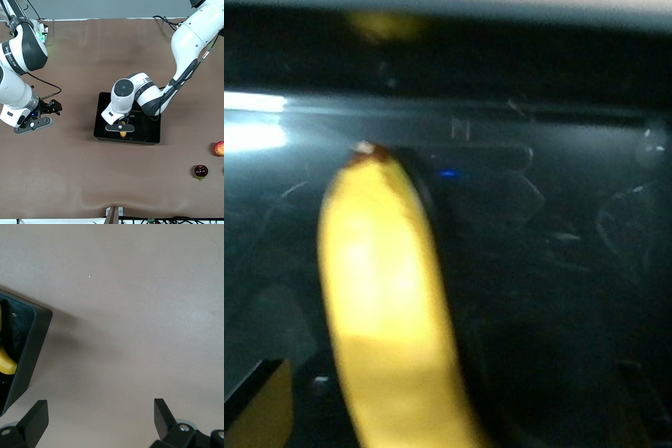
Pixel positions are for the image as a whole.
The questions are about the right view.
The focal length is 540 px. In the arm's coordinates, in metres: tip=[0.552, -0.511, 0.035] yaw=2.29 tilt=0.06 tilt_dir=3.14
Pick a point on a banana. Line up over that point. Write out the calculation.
Banana: at (389, 335)
Going straight down, the gripper lands at: (450, 387)
Gap right in the image ≈ -0.017 m
Gap up in the image ≈ 0.019 m
Image right, in the arm's axes = (cos(yaw), sin(yaw)) = (cos(2.29), sin(2.29)) = (-0.659, 0.752)
Image up, in the arm's axes = (-sin(yaw), cos(yaw)) = (-0.752, -0.659)
Move = gap right × image right + gap up × image up = -0.017 × (-0.659, 0.752) + 0.019 × (-0.752, -0.659) = (-0.003, -0.025) m
Target = tip + move = (0.552, -0.511) + (-0.003, -0.025) = (0.549, -0.536) m
Distance to move = √((-0.003)² + (-0.025)²) = 0.025 m
Lined up already (within 0.02 m)? 0.025 ≥ 0.02, so no
